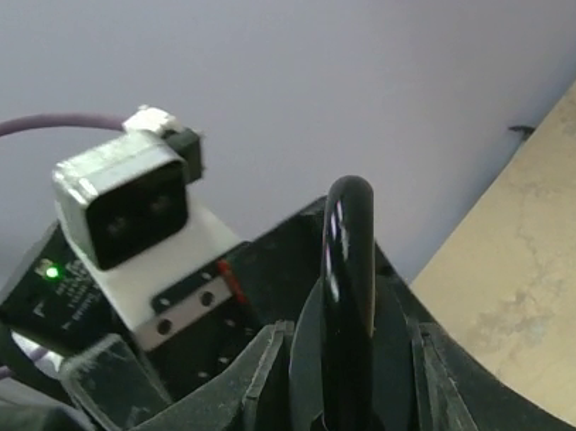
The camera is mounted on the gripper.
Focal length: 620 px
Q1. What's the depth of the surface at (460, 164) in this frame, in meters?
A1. about 0.852 m

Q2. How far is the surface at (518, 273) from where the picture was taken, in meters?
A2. about 0.702 m

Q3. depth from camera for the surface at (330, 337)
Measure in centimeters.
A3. about 9.7 cm

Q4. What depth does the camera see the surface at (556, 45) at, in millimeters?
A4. about 834 mm

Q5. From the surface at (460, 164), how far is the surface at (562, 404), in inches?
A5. about 15.2 in

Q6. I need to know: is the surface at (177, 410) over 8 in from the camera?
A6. no

